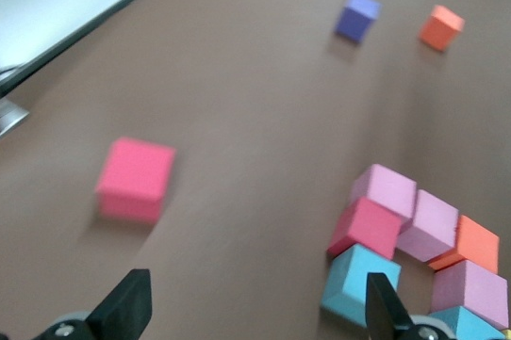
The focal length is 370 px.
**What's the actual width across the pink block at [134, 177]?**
6cm

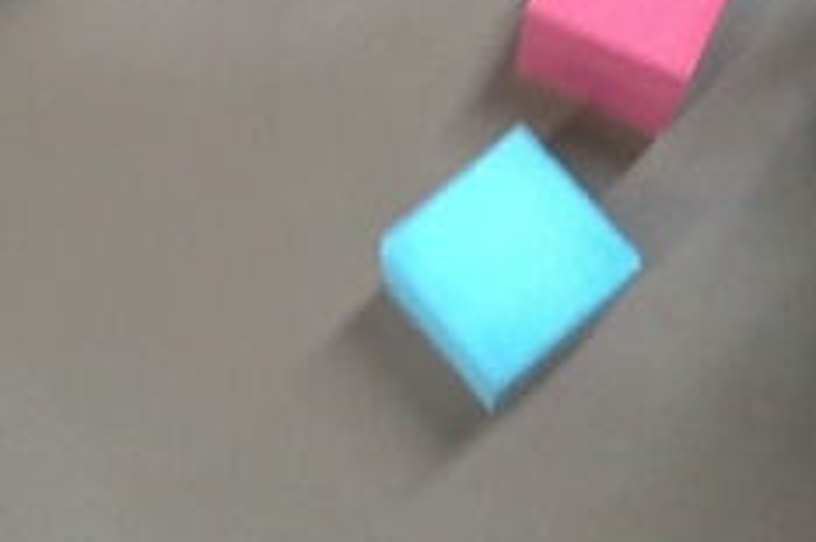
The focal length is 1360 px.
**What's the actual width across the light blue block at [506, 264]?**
7cm

